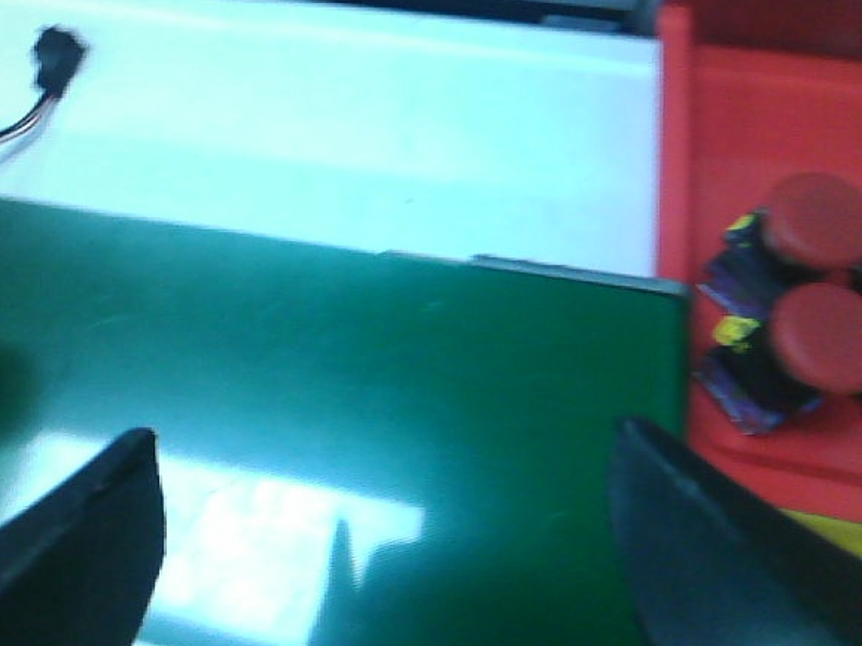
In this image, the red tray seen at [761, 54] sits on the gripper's right.
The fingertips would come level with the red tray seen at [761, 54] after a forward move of 29.7 cm.
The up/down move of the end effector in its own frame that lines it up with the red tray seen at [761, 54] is 4.6 cm up.
